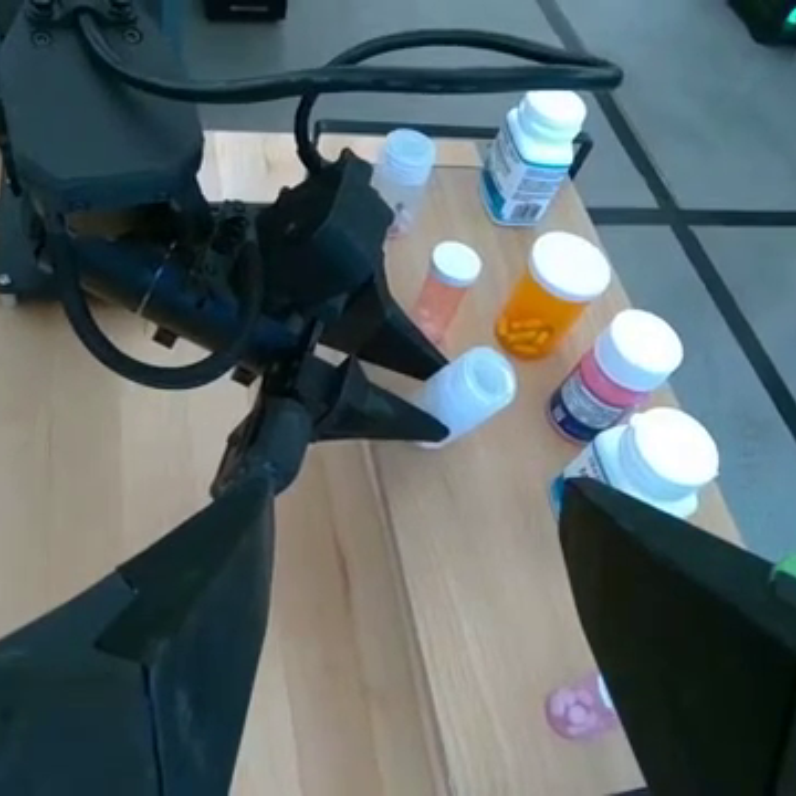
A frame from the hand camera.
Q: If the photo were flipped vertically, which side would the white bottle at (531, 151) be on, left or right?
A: right
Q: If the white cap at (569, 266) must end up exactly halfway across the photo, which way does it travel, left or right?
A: left
